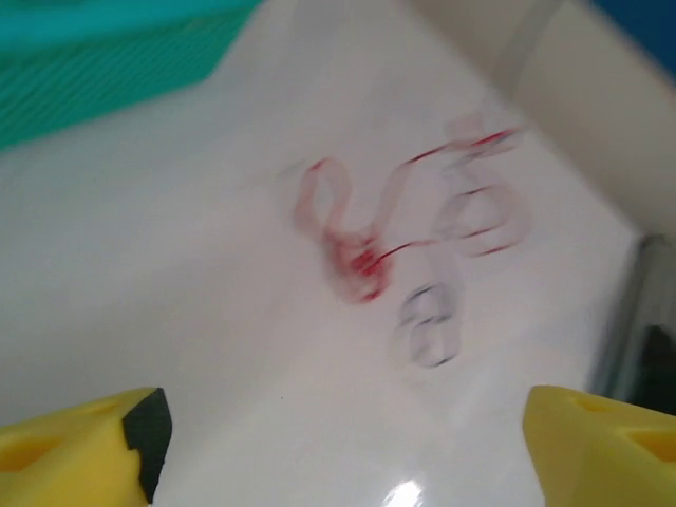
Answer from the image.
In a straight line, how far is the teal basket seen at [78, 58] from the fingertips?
20.6 centimeters
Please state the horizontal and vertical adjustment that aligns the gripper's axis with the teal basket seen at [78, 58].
left: 12.7 centimeters, then up: 7.1 centimeters
